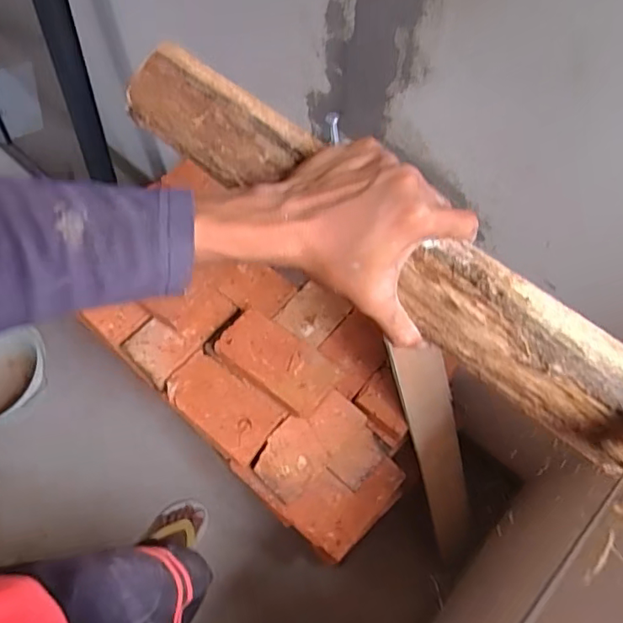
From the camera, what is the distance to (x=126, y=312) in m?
0.947

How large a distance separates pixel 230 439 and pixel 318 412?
14.9 cm

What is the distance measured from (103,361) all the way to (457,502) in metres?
0.859

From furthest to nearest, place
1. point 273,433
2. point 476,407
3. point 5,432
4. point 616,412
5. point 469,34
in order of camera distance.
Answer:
1. point 5,432
2. point 476,407
3. point 273,433
4. point 469,34
5. point 616,412

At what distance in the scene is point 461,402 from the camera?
1130 millimetres

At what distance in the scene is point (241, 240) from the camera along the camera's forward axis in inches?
11.69

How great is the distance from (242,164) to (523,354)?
0.706 feet

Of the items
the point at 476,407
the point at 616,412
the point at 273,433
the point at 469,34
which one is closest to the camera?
the point at 616,412

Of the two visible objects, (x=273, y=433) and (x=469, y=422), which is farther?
(x=469, y=422)

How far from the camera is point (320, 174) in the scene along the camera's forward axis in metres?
0.319

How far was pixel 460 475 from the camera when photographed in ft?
3.551

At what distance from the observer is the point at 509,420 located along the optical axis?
1.082 m

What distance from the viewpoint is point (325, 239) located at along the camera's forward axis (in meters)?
0.305

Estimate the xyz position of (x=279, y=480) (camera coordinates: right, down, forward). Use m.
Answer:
(-0.049, 0.264, 0.843)

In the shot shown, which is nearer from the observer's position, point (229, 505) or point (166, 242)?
point (166, 242)

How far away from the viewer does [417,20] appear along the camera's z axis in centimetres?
55.2

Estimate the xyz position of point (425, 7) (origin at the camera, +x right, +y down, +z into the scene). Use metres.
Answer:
(0.114, -0.302, 0.536)

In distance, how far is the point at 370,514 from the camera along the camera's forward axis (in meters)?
0.927

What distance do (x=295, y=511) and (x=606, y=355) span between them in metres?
0.684

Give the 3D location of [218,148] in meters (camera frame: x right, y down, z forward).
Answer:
(-0.064, -0.111, 0.368)

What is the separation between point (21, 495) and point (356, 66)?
1.156 metres

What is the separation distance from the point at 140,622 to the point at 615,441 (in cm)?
50.4

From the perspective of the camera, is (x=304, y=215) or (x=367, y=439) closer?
(x=304, y=215)
